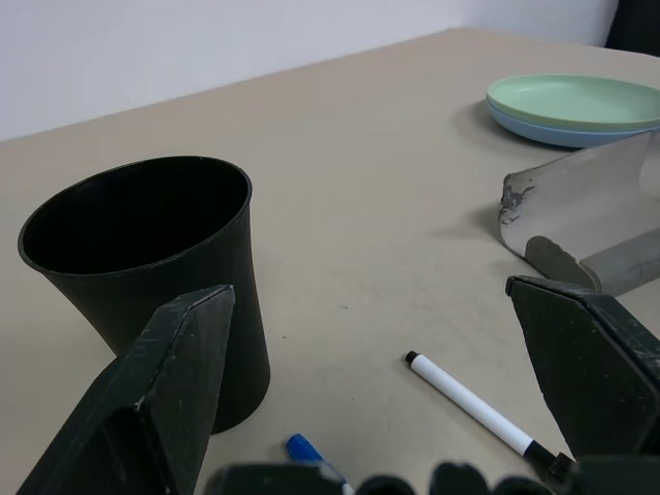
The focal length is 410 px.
Ranking the surface at column 288, row 132 and the surface at column 565, row 221 by depth, the farther comes out as the surface at column 288, row 132.
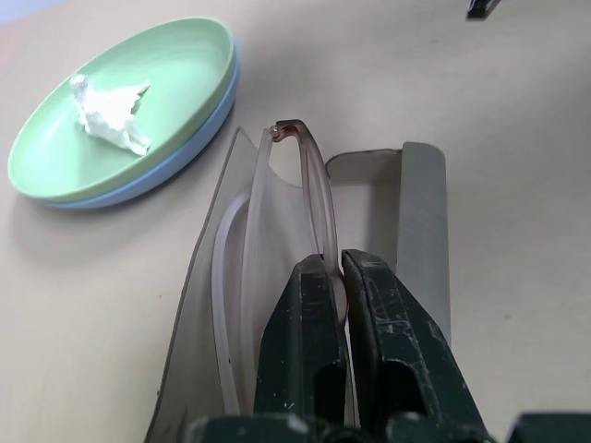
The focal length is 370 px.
Ranking the surface at column 530, row 398 and the surface at column 255, row 102 by depth, the farther comes out as the surface at column 255, row 102.
